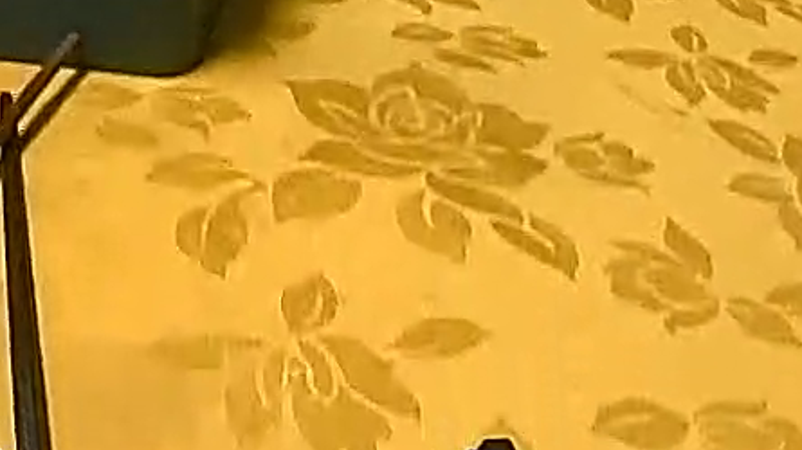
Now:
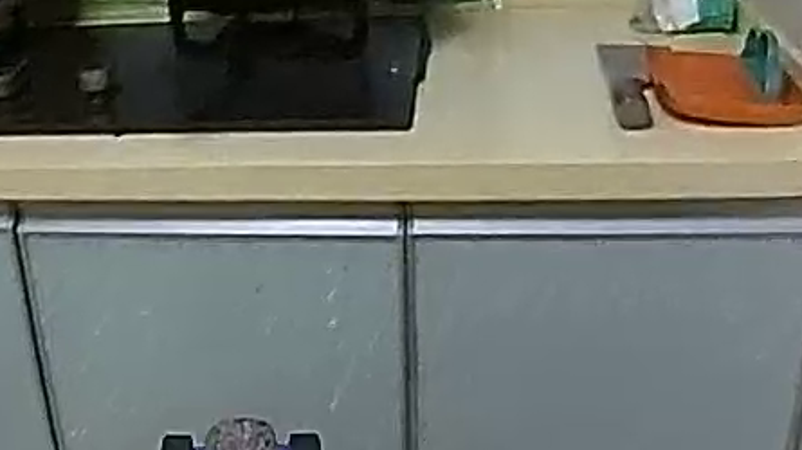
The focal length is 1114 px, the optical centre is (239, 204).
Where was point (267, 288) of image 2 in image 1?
out of view
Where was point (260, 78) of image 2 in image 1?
out of view
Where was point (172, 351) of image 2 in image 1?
out of view
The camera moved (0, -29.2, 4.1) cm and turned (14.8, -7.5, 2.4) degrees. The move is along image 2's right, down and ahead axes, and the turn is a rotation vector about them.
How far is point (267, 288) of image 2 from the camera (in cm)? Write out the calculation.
Same point in image 1: out of view, so can't triangulate
Depth by eye ≈ 101.2 cm
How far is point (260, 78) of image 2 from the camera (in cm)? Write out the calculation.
Same point in image 1: out of view, so can't triangulate
Depth by eye ≈ 115.4 cm
